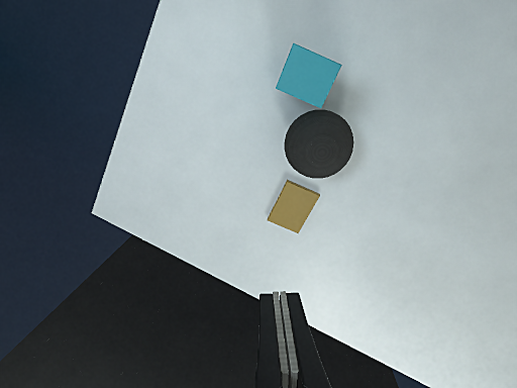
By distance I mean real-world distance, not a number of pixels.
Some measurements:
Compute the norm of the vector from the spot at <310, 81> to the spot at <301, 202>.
15.6 centimetres
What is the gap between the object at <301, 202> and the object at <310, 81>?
8.9 centimetres
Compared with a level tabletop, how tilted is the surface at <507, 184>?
0°
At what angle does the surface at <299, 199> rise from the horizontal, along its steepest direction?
0°
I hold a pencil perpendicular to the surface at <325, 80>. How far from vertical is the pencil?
0°
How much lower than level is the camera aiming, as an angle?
67°
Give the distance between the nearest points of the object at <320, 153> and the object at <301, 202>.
2.9 centimetres
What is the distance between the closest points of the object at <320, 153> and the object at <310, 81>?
0.6 centimetres
